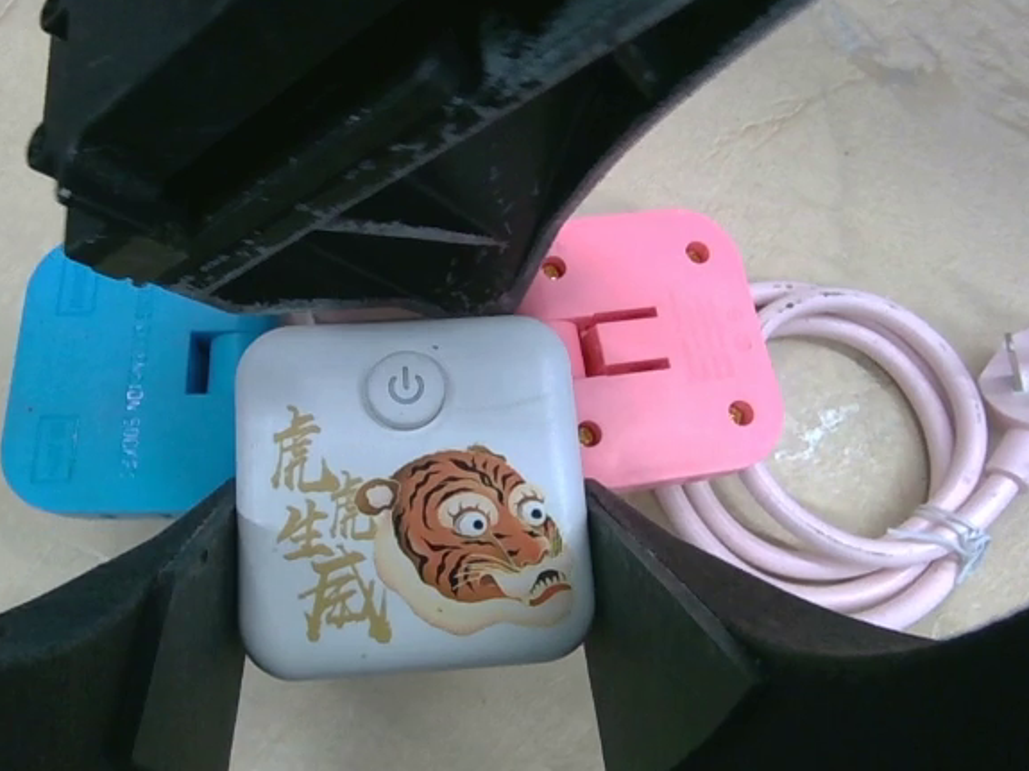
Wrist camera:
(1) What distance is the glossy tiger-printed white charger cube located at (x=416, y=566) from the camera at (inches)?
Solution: About 4.7 in
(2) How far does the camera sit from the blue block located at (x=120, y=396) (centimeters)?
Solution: About 16.6 cm
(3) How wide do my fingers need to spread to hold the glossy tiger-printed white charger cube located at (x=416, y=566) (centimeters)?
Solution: About 5.4 cm
